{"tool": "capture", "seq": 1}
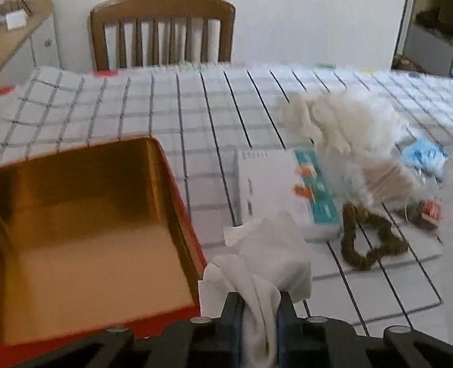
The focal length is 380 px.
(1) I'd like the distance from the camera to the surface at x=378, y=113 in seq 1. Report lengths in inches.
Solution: 17.7
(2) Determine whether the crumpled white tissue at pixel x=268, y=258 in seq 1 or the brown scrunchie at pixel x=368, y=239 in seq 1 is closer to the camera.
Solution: crumpled white tissue
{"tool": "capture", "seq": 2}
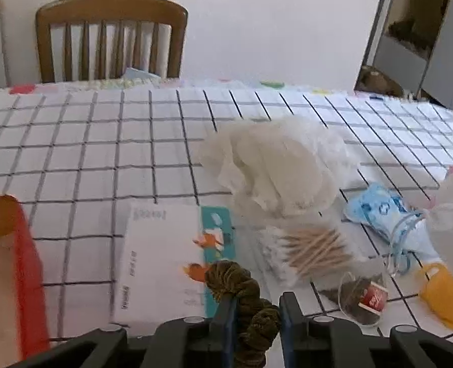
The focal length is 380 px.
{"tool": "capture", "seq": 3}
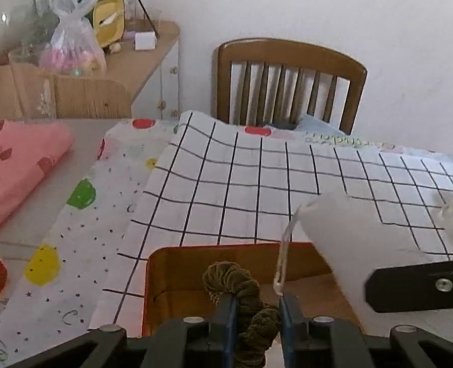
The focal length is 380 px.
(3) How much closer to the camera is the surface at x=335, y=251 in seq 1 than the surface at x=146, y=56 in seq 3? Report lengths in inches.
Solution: 22.5
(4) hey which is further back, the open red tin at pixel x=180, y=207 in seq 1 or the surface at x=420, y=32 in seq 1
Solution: surface at x=420, y=32 in seq 1
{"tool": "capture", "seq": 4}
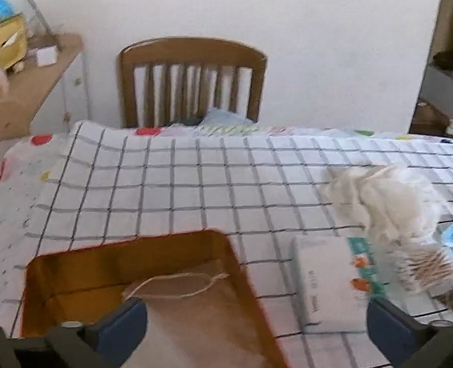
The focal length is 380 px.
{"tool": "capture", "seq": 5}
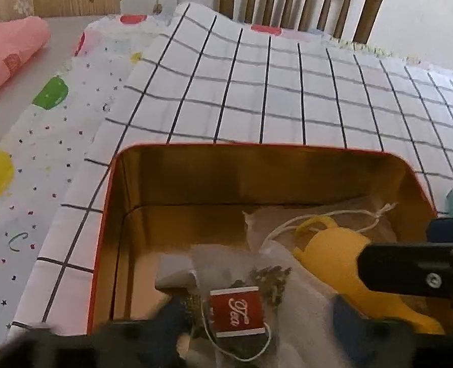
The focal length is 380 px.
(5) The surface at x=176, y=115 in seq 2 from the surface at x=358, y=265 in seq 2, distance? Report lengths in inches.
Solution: 11.6
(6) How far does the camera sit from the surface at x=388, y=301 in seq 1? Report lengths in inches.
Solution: 10.5
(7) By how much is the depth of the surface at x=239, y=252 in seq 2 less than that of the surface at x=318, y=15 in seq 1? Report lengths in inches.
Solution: 37.6
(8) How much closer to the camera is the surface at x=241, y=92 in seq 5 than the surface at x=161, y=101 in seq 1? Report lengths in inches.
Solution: 5.6
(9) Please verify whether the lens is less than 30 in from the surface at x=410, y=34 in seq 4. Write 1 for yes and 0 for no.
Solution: 0
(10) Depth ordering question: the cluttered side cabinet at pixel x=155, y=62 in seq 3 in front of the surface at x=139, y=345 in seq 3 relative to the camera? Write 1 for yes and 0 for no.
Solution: 0
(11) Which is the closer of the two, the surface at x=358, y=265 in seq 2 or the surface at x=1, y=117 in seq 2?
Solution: surface at x=358, y=265 in seq 2
